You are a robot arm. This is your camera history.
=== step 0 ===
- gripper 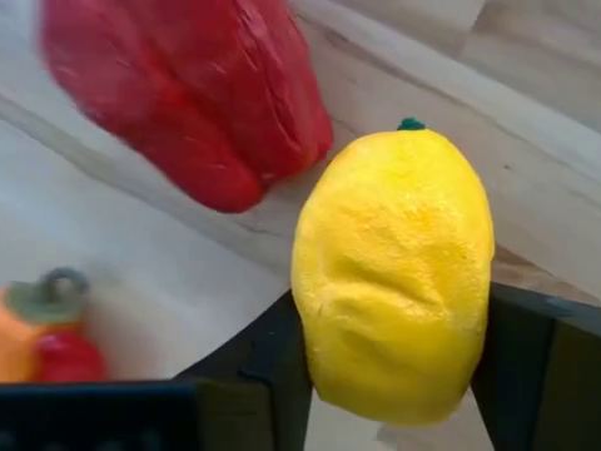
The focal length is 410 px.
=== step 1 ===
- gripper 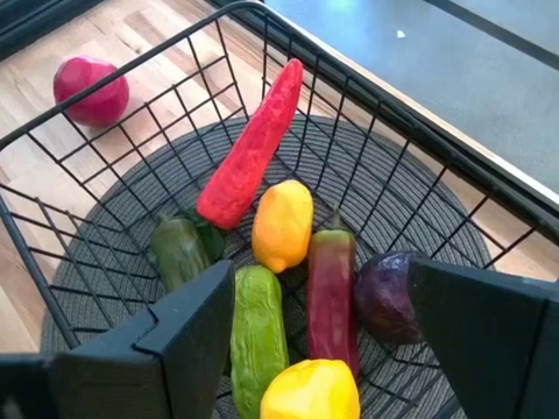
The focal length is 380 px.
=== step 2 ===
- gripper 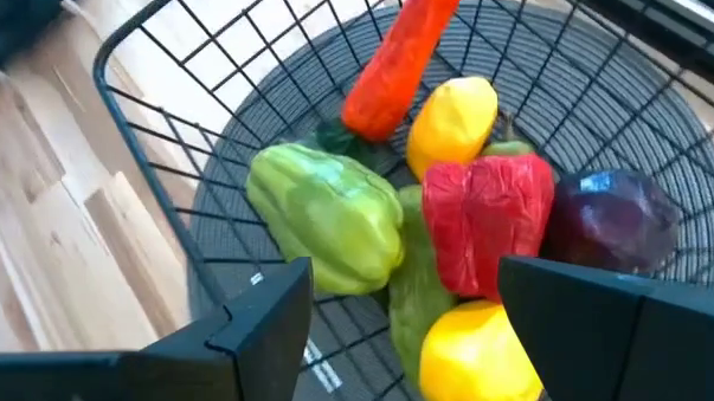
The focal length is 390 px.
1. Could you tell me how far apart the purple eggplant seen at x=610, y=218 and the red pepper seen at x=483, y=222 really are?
The distance is about 65 millimeters.
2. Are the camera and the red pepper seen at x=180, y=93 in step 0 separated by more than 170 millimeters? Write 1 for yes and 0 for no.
0
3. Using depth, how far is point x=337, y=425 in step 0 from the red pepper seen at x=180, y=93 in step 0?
I get 130 millimeters.
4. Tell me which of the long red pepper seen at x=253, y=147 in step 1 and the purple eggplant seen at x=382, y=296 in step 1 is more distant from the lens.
Looks like the long red pepper.
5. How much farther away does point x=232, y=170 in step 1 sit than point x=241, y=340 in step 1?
It's 40 millimeters farther away.
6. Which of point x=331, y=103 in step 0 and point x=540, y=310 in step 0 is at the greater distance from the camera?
Point x=331, y=103 in step 0 is the farther one.
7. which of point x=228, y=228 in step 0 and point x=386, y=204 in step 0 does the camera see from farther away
My answer is point x=228, y=228 in step 0.
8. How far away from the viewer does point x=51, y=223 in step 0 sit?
Estimated at 178 millimeters.
